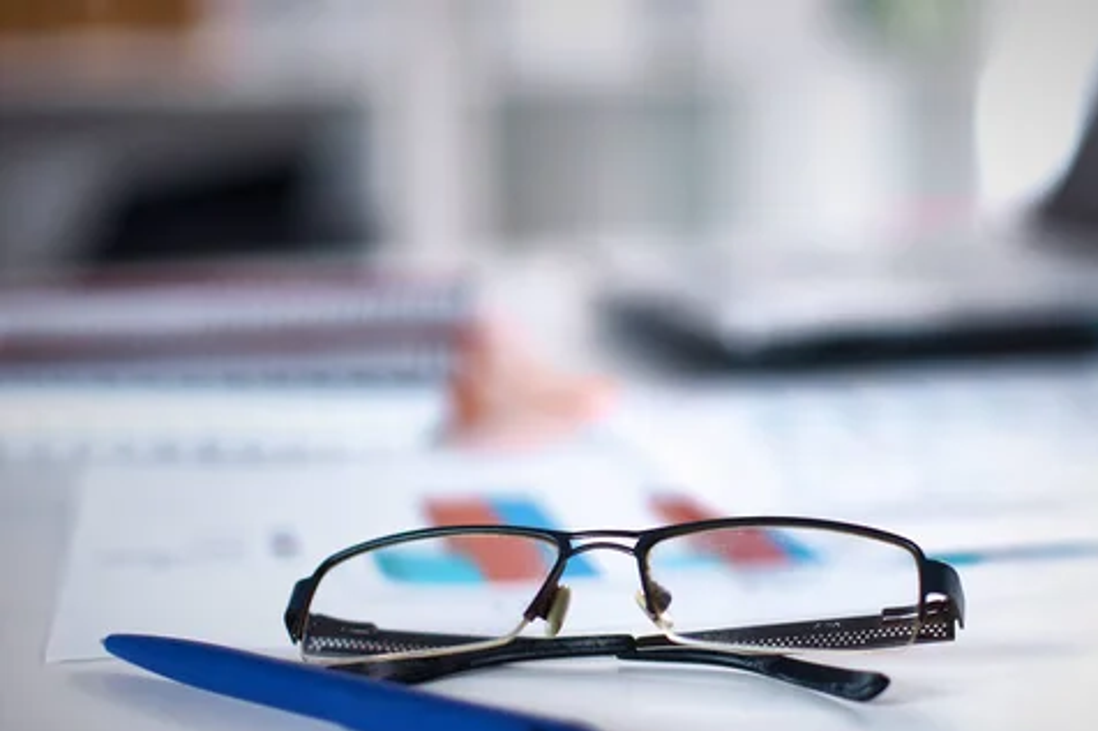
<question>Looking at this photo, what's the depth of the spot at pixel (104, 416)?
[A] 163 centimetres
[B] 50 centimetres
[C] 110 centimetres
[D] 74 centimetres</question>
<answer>[D] 74 centimetres</answer>
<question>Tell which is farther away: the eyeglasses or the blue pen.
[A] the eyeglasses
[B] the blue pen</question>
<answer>[A] the eyeglasses</answer>
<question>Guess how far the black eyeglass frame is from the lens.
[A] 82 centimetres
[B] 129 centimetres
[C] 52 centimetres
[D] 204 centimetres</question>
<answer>[C] 52 centimetres</answer>
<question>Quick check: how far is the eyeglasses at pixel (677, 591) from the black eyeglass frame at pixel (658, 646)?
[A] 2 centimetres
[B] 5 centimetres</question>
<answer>[B] 5 centimetres</answer>
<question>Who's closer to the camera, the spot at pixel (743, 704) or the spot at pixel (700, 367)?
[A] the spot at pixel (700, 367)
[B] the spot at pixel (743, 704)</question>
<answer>[B] the spot at pixel (743, 704)</answer>
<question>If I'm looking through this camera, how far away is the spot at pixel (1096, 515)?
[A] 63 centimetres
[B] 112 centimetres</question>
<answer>[A] 63 centimetres</answer>
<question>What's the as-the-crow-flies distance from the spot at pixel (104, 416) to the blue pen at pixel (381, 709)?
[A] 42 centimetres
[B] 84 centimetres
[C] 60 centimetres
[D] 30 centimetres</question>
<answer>[D] 30 centimetres</answer>
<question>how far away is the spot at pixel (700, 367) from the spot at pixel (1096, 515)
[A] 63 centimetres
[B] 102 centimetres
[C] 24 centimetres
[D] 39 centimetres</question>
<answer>[C] 24 centimetres</answer>
